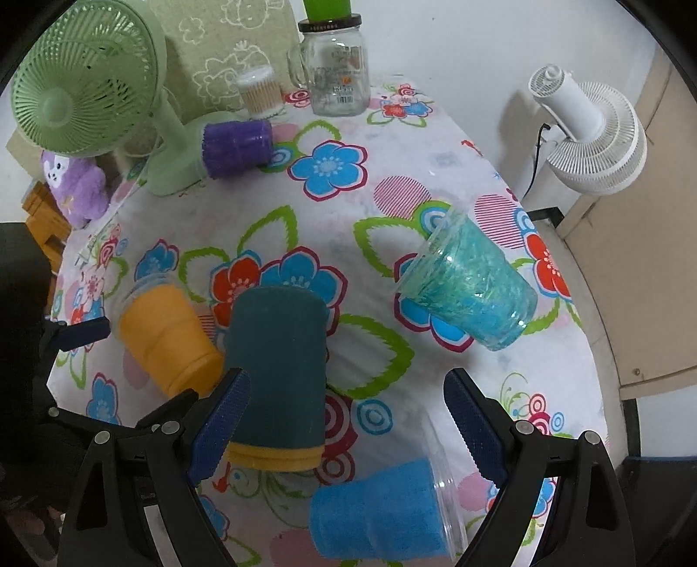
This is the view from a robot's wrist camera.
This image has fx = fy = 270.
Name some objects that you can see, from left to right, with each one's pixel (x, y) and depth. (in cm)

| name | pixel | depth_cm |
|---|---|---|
| orange plastic cup | [157, 323] | 15.0 |
| purple cup | [231, 148] | 22.5 |
| cotton swab container | [259, 89] | 27.1 |
| dark teal cylinder | [277, 335] | 14.6 |
| blue plastic cup | [462, 278] | 13.7 |

